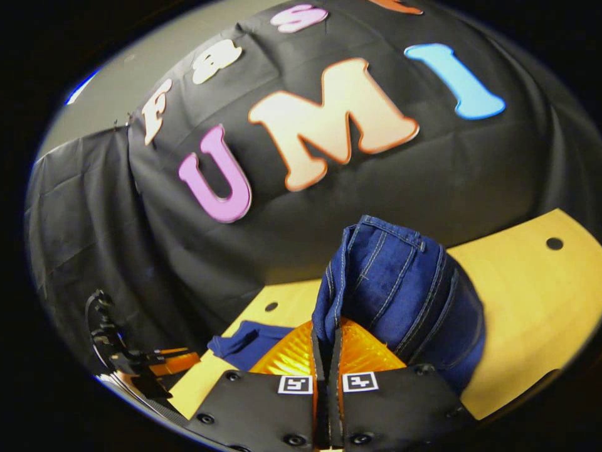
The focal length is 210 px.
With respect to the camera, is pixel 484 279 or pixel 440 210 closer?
pixel 484 279

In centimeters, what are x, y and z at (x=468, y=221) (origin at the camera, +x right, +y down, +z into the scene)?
(45.3, -1.8, 41.2)

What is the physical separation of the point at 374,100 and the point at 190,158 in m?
0.585

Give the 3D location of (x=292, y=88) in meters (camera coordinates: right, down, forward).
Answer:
(-0.035, -0.392, 0.401)

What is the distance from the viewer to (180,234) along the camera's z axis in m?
0.695

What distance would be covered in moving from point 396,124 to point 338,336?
1.569 feet

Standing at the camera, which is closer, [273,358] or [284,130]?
[273,358]

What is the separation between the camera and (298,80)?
38.2 centimetres

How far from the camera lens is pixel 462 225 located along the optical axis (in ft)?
1.393

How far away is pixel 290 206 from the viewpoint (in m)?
0.584

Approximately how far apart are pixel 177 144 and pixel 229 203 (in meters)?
0.325

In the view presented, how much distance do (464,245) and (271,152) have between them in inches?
24.20

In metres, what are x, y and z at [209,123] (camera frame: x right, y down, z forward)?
(-0.303, -0.368, 0.522)

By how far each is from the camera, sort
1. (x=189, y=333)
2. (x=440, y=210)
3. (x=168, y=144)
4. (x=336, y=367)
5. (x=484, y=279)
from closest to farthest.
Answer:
(x=336, y=367), (x=484, y=279), (x=440, y=210), (x=168, y=144), (x=189, y=333)

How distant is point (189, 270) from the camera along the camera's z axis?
0.777 metres

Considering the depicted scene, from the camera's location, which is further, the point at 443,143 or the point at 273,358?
the point at 443,143

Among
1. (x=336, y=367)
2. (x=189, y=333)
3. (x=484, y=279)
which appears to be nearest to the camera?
(x=336, y=367)

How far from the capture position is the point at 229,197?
0.623 metres

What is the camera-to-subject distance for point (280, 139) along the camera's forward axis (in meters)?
0.483

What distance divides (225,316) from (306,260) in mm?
564

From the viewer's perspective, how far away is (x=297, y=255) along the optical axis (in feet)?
2.157

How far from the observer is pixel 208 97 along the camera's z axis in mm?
487

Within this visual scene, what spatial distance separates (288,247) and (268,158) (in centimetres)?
31.8
